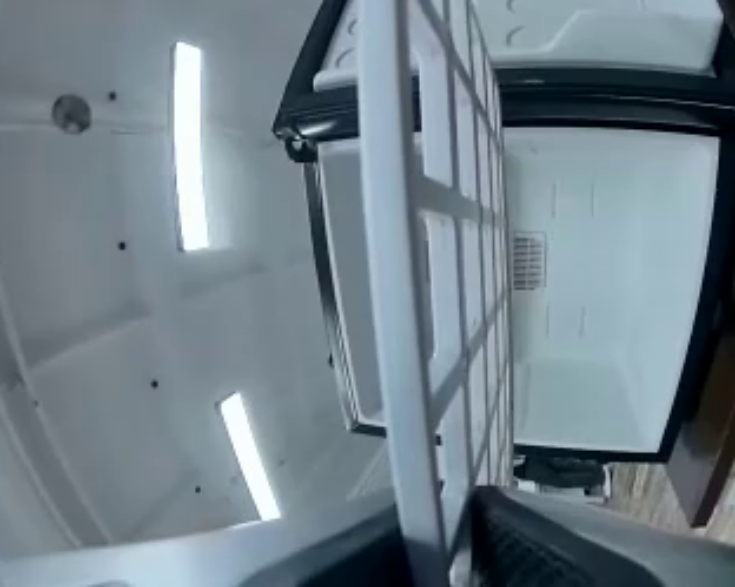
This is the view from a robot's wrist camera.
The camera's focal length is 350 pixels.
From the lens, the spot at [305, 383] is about 14.3 feet away.
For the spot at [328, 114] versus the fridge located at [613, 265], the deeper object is the fridge located at [613, 265].
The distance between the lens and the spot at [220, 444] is 10.3 feet.
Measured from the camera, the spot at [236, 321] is 11.3 feet away.
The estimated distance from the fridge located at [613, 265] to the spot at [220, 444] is 11.6 feet.
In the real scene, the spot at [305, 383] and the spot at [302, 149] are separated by 13.8 feet, point to point.
